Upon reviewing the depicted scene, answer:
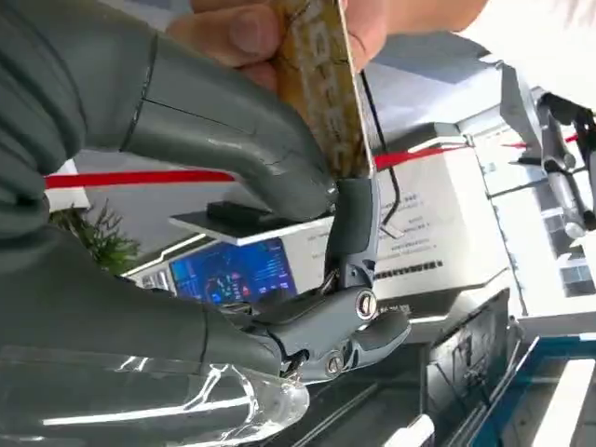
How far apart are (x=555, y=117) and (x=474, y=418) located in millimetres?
2294

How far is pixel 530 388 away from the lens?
3036 mm

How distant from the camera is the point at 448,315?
4.635m

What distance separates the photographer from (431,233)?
484.7cm

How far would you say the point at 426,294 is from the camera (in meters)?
4.918

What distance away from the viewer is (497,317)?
3030 mm

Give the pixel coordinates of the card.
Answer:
(327, 88)

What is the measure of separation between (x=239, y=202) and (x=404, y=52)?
2.180 meters

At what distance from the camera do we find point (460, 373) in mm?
2670

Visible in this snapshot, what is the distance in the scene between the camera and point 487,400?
3.045 metres

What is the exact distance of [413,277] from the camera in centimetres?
502.6

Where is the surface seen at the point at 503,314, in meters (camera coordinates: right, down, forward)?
(1.650, 0.730, 3.110)

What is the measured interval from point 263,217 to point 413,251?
167.13 inches

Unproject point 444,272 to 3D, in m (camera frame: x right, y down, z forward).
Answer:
(1.781, 0.593, 4.765)

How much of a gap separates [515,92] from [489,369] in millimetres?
2136
